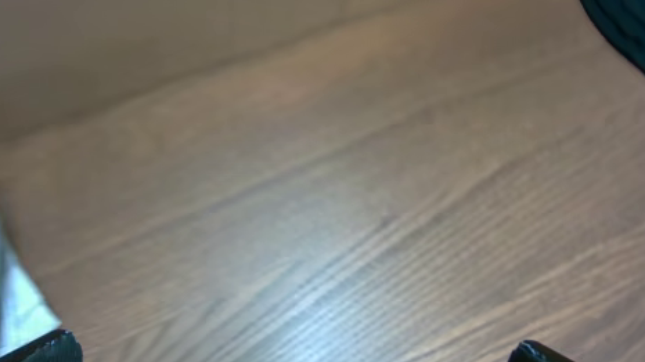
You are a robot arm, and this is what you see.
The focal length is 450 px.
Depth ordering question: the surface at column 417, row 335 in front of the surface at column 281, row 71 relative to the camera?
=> yes
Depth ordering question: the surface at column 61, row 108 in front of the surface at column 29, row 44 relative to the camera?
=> no
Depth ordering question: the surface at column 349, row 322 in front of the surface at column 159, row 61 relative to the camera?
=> yes
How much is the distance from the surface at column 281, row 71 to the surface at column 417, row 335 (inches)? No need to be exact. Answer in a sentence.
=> Between the surface at column 281, row 71 and the surface at column 417, row 335, the distance is 13 in.
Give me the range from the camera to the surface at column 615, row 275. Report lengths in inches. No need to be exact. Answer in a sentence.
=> From the lens, the surface at column 615, row 275 is about 18 in away.
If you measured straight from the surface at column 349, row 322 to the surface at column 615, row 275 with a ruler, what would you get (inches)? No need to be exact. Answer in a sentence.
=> The distance from the surface at column 349, row 322 to the surface at column 615, row 275 is 11 in.
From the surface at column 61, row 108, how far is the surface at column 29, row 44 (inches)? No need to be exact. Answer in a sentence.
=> The direct distance between the surface at column 61, row 108 and the surface at column 29, row 44 works out to 4 in.
